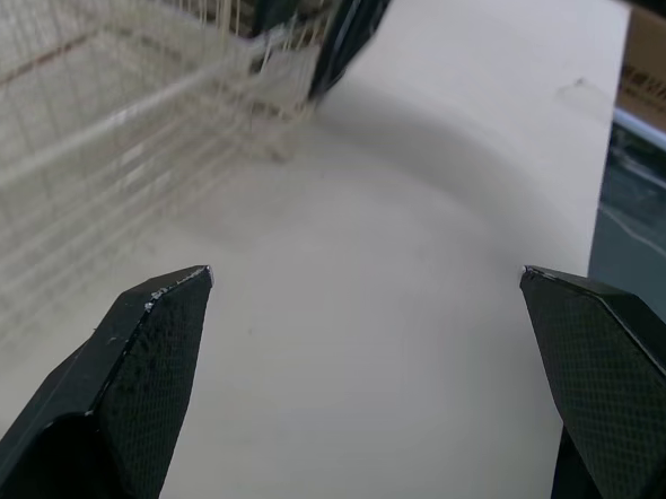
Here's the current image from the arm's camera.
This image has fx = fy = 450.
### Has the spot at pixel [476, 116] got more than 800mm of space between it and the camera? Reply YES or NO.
NO

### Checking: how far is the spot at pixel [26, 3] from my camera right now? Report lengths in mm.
265mm

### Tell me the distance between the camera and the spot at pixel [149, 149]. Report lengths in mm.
235mm

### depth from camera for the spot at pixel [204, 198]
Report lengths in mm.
232mm

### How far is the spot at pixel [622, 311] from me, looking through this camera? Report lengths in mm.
72mm

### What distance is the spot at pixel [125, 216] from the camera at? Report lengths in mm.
212mm

